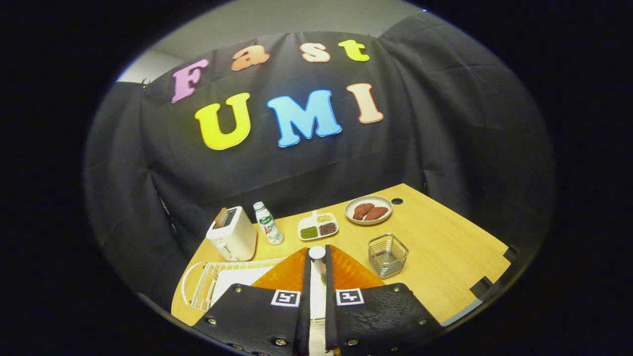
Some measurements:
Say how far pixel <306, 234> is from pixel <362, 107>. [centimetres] 83.3 cm
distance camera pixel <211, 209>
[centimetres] 75.6 cm
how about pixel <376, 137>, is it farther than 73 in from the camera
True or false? false
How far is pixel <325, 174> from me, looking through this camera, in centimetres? 89.3 cm
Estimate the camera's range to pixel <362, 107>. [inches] 32.9 in
